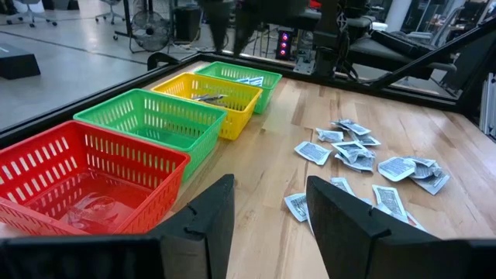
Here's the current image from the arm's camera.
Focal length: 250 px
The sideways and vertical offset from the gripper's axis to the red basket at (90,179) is 19.4 centimeters to the left and 8.2 centimeters down.
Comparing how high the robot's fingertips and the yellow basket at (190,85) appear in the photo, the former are lower.
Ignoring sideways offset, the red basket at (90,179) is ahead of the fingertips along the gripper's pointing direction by 15.6 centimeters.
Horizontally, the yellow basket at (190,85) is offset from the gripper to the left.
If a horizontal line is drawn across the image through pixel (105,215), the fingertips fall above it.
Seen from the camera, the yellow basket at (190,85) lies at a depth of 48.5 centimeters.
